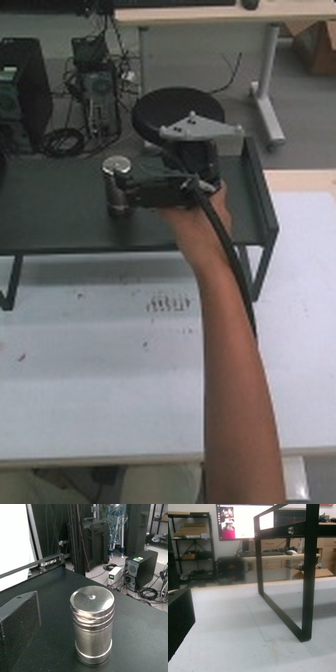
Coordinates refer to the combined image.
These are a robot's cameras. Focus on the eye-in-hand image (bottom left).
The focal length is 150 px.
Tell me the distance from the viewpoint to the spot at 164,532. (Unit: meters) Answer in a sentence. The camera is separated from the spot at 164,532 by 2.75 metres.
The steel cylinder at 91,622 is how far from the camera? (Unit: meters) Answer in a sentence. The steel cylinder at 91,622 appears at a camera distance of 0.13 metres.
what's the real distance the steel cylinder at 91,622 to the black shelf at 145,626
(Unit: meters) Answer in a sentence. The distance of the steel cylinder at 91,622 from the black shelf at 145,626 is about 0.11 metres.
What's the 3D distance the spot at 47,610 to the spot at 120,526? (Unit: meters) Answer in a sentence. The direct distance between the spot at 47,610 and the spot at 120,526 works out to 2.16 metres.
